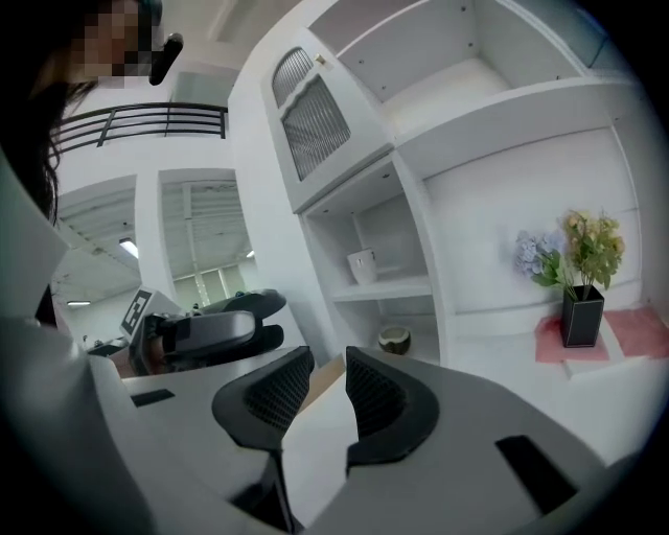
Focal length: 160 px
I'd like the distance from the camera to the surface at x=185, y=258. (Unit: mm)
About 3210 mm.
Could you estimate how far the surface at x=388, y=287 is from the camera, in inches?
About 13.7 in.
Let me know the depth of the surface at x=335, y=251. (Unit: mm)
About 474 mm.
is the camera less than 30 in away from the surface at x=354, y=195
Yes.
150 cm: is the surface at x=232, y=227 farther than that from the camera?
Yes.
